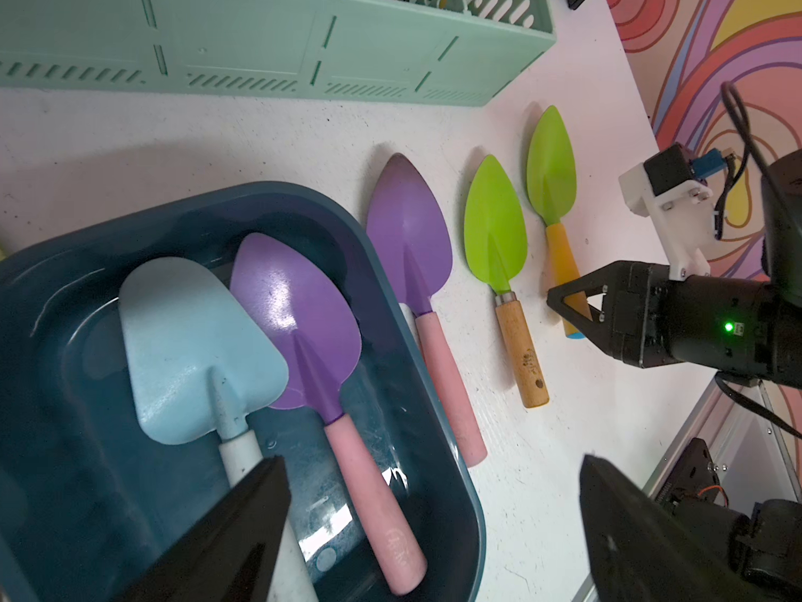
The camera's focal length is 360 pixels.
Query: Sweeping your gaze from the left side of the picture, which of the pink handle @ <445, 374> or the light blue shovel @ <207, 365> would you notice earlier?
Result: The light blue shovel
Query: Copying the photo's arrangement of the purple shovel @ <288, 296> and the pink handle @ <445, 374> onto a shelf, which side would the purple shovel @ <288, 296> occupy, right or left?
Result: Left
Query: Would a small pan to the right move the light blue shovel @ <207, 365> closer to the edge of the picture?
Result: Yes
